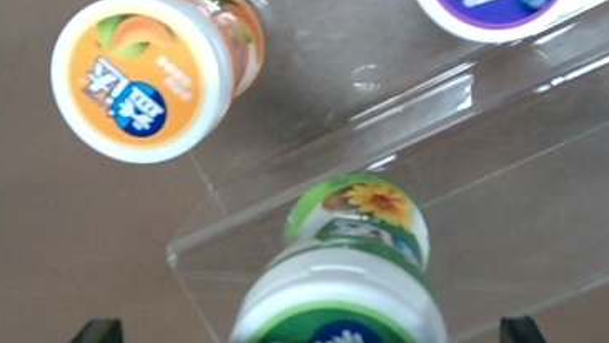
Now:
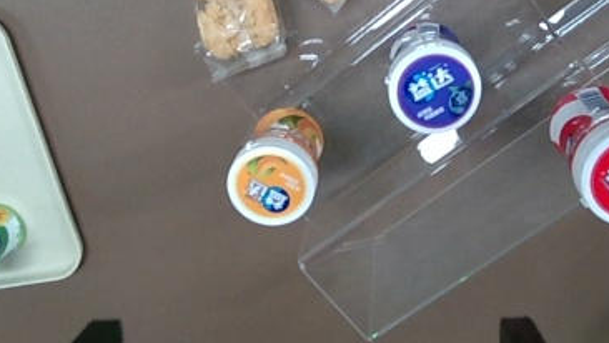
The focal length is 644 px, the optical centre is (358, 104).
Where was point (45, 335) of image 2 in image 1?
out of view
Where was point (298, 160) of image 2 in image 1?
[202, 45]
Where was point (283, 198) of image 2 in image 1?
[154, 111]
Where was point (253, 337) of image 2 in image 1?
out of view
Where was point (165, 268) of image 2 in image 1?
out of view
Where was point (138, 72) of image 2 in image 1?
out of view
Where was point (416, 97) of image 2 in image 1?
out of view
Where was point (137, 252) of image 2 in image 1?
out of view
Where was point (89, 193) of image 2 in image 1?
out of view
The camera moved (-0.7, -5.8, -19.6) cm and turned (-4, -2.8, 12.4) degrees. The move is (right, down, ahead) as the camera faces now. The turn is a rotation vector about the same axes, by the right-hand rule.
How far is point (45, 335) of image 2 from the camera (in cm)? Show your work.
In image 1: out of view, so can't triangulate
Estimated depth ≈ 65.2 cm
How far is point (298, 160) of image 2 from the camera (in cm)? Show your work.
In image 1: (202, 45)
Lens distortion: small
With the camera's turn undone = (202, 45) rotated by (4, 2.8, -12.4) degrees = (220, 32)
Disparity in y = 32 - 160 = -128 px
Pixels from centre = 32 - 104 = -72 px
Depth = (focal length × move down - pixels from centre × move ahead) / disparity = (644 × (-5.8) - (-72) × (-19.6)) / (-128) = (-3735.2 - 1411.2) / (-128) = -5146.4 / (-128) = 40.2 cm
